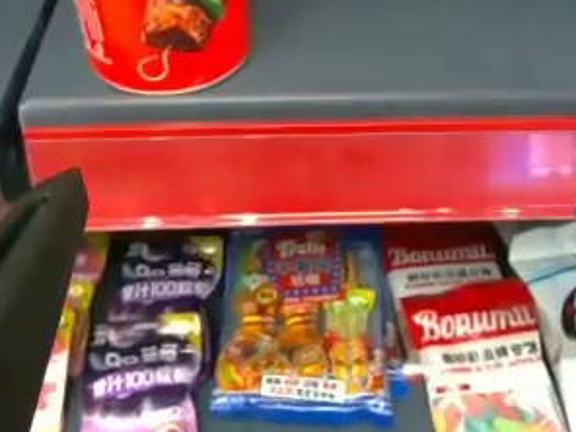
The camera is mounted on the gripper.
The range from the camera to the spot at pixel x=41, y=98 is 238 millimetres.
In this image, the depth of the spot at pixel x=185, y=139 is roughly 231 millimetres.
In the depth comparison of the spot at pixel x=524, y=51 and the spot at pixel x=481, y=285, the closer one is the spot at pixel x=524, y=51.
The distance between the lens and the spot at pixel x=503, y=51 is 257 millimetres.
